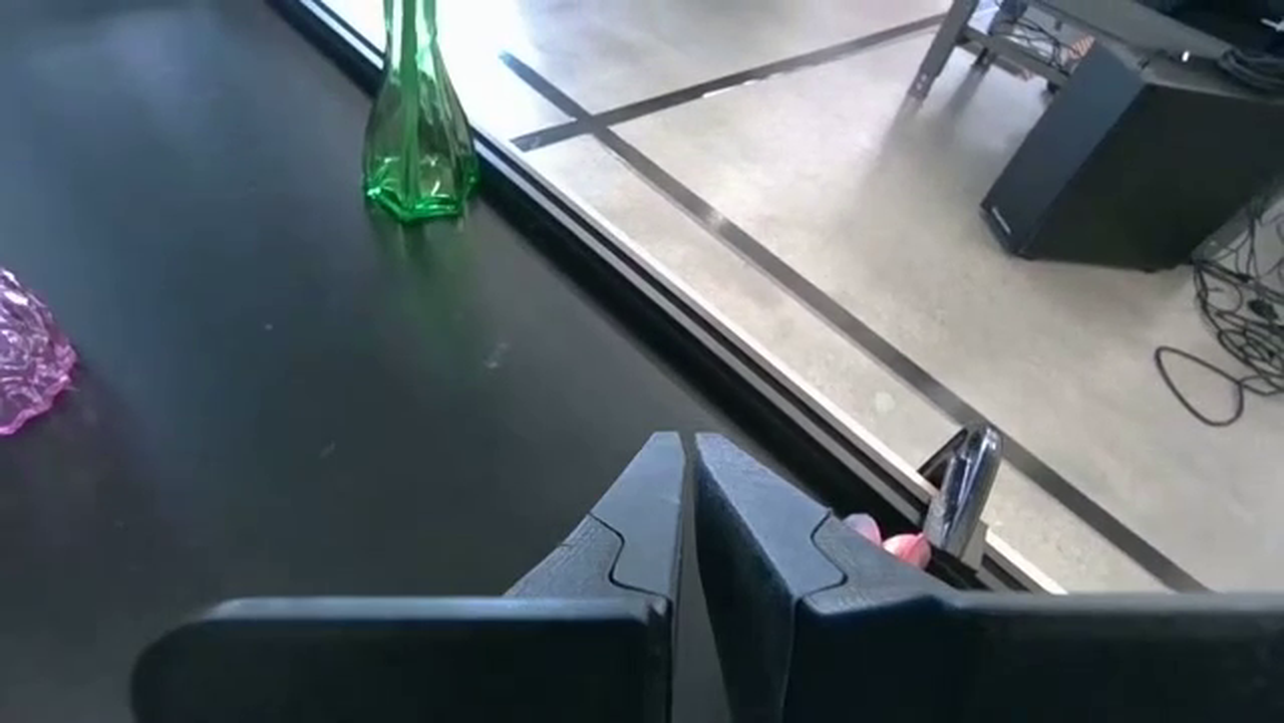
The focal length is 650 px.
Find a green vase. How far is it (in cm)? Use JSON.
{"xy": [418, 139], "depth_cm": 33.9}
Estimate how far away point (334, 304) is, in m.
0.313
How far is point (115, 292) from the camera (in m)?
0.294
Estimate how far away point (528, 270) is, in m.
0.353
